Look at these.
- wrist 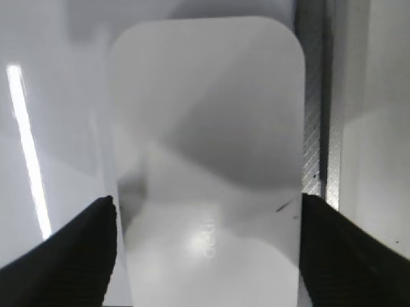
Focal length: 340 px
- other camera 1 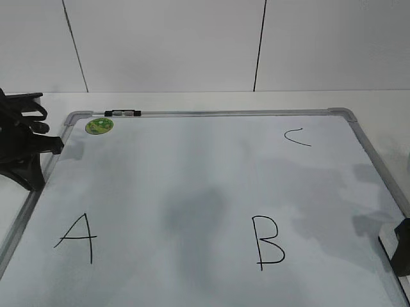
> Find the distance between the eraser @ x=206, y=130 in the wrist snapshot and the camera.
0.104 m
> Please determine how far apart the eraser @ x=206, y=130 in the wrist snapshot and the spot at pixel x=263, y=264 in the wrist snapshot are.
0.049 m
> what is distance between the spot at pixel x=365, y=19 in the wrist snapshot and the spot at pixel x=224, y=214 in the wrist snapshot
0.087 m
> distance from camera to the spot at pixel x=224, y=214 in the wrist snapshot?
0.110 m
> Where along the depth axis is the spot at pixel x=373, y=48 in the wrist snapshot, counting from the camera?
0.128 m
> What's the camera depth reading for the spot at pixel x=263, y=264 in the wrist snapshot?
0.116 m
